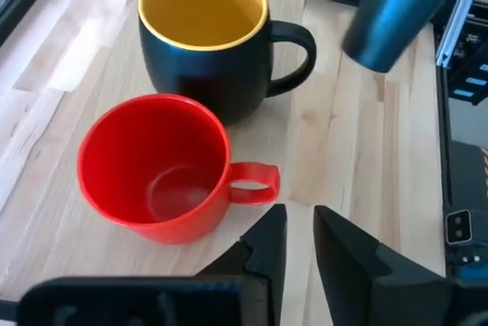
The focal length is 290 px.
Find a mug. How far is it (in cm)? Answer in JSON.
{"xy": [220, 51], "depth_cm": 18.3}
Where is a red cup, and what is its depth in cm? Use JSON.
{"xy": [156, 170], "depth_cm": 24.8}
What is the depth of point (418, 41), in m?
0.579
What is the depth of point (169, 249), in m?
0.372
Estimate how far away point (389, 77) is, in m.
0.533
